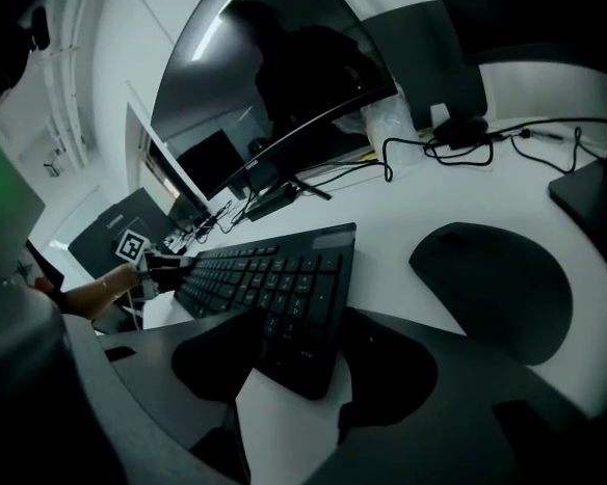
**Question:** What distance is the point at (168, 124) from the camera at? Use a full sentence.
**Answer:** The distance between the lens and the point at (168, 124) is 30.2 cm.

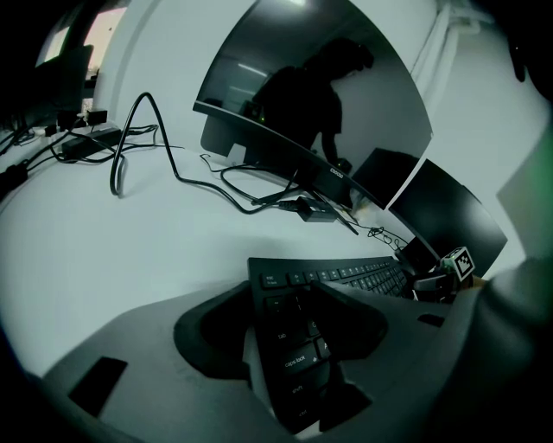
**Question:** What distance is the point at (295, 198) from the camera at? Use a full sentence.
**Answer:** The distance between the lens and the point at (295, 198) is 31.7 cm.

